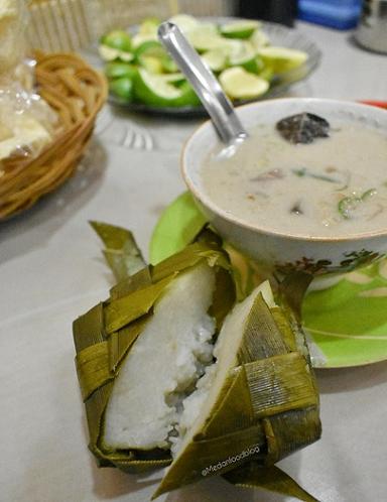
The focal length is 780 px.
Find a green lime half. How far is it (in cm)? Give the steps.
Position in the image: (162, 91)
Edges: (134, 83), (199, 102)
Apparent size = sqrt((199 - 134)^2 + (102 - 83)^2) = 68 px
Actual size ≈ 5.1 cm
Depth = focal length * actual size / apparent size = 780 * 5.1 / 68 = 58.5 cm
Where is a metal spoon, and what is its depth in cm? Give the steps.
Position in the image: (204, 86)
Edges: (163, 22), (239, 142)
Apparent size = sqrt((239 - 163)^2 + (142 - 22)^2) = 142 px
Actual size ≈ 8.3 cm
Depth = focal length * actual size / apparent size = 780 * 8.3 / 142 = 45.6 cm
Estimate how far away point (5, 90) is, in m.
0.475
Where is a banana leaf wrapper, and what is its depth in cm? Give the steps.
Position in the image: (121, 335)
Edges: (89, 446), (208, 236)
Apparent size = sqrt((208 - 89)^2 + (446 - 236)^2) = 241 px
Actual size ≈ 11.0 cm
Depth = focal length * actual size / apparent size = 780 * 11.0 / 241 = 35.6 cm
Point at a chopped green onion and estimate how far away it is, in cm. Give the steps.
Position in the image: (312, 174)
Edges: (291, 169), (339, 181)
Apparent size = sqrt((339 - 291)^2 + (181 - 169)^2) = 49 px
Actual size ≈ 2.6 cm
Depth = focal length * actual size / apparent size = 780 * 2.6 / 49 = 41.4 cm
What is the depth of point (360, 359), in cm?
36.9
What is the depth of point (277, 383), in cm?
33.0
